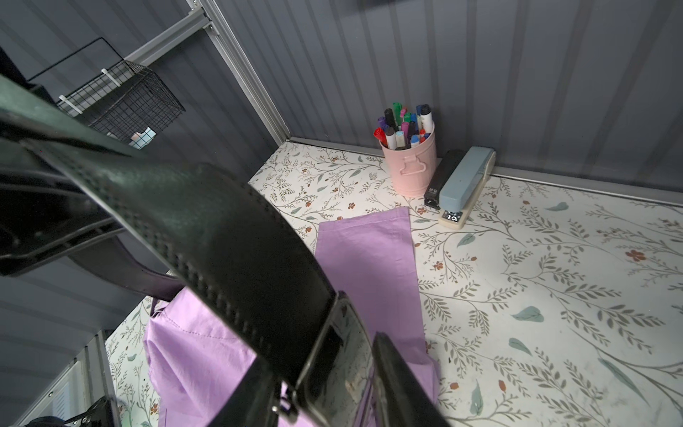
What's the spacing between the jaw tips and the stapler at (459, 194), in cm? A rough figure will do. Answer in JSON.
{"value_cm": 34}

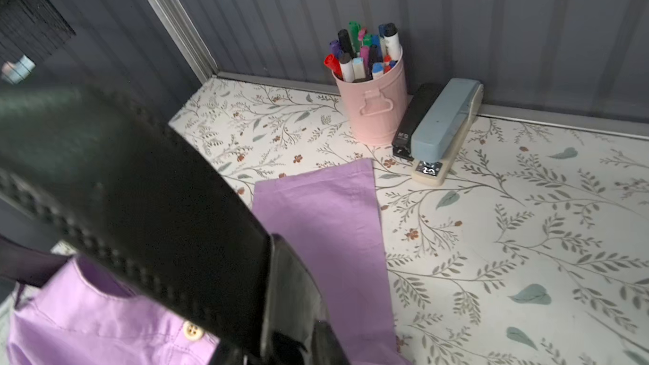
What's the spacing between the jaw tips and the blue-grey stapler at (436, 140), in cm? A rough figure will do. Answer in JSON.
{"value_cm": 33}

